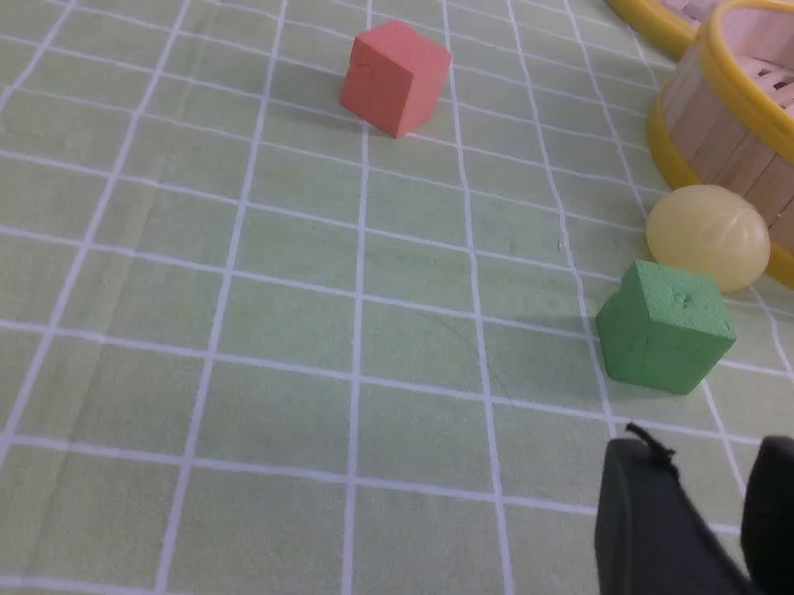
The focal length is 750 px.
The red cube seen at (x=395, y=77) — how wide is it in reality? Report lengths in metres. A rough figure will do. Approx. 0.05 metres.
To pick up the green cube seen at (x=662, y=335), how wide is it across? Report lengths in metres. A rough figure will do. Approx. 0.05 metres.
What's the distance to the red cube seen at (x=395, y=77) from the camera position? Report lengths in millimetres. Approx. 333 millimetres.
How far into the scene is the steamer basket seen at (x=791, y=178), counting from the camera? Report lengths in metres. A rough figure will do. Approx. 0.34 metres.
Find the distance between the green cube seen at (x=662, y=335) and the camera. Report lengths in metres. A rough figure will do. Approx. 0.27 metres.
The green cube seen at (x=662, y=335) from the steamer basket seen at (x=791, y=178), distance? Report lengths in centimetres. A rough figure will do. Approx. 13 centimetres.
